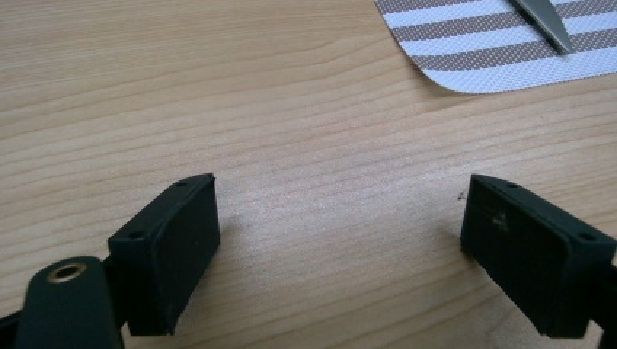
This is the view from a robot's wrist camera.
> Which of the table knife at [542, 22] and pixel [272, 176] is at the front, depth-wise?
pixel [272, 176]
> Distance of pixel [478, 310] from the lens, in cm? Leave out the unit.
9.2
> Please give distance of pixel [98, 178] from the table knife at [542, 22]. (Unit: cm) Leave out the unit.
20.1
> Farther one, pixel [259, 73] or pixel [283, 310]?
pixel [259, 73]
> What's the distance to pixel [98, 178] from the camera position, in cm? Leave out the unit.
11.4
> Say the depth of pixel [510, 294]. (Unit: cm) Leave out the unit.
7.3
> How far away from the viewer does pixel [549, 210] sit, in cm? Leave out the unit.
6.8
